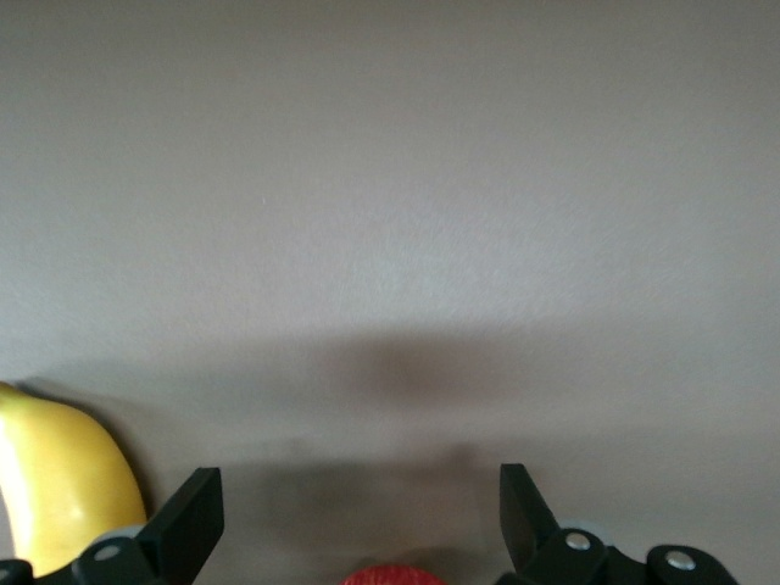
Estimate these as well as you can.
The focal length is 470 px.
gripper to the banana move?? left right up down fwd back left: 4.4 in / down: 0.4 in / forward: 0.5 in
